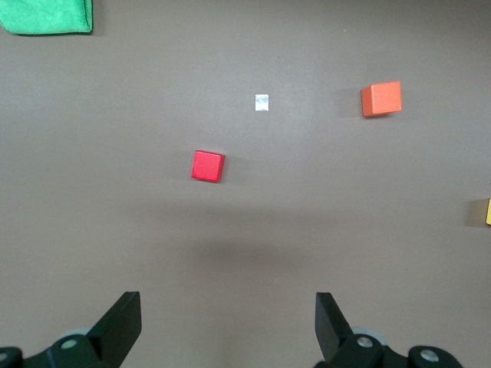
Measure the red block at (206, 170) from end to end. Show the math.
True size ≈ 5.1 cm
Opposite edges: (205, 180), (210, 152)
Size in the image = √((210 - 205)² + (180 - 152)²) = 28 px
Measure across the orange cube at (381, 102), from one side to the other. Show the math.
True size ≈ 5.1 cm
Opposite edges: (379, 83), (383, 114)
Size in the image = √((383 - 379)² + (114 - 83)²) = 31 px
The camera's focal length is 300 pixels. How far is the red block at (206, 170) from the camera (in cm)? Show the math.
Distance = focal length · true size / size in the image = 300 · 5.1 / 28 = 54.6 cm
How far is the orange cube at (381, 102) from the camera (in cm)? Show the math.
Distance = focal length · true size / size in the image = 300 · 5.1 / 31 = 49.4 cm
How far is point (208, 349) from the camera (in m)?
0.618
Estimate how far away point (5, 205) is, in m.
0.584
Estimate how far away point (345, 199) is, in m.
0.571
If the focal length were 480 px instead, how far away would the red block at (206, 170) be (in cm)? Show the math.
Distance = focal length · true size / size in the image = 480 · 5.1 / 28 = 87.4 cm
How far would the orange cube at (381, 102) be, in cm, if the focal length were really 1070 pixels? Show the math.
Distance = focal length · true size / size in the image = 1070 · 5.1 / 31 = 176.0 cm
